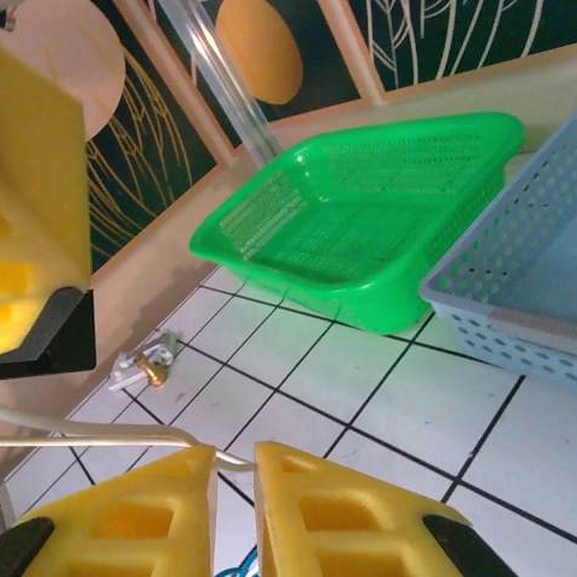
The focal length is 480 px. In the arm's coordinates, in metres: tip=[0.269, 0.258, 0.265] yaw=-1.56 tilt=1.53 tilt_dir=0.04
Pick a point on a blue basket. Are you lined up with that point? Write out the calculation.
Blue basket: pixel (518, 287)
Where the gripper would land if it went straight down: (233, 468)
Gap right in the image ≈ 0.153 m
Gap up in the image ≈ 0.296 m
Image right, in the arm's axes = (cos(yaw), sin(yaw)) = (cos(-1.56), sin(-1.56)) = (0.011, -1.000)
Image up, in the arm's axes = (-sin(yaw), cos(yaw)) = (1.000, 0.011)
Move = gap right · image right + gap up · image up = 0.153 · (0.011, -1.000) + 0.296 · (1.000, 0.011) = (0.298, -0.150) m
Target = tip + move = (0.269, 0.258) + (0.298, -0.150) = (0.567, 0.108) m
Length of the move = √(0.298² + (-0.150)²) = 0.334 m
Lined up (within 0.02 m)? 0.334 ≥ 0.02, so no
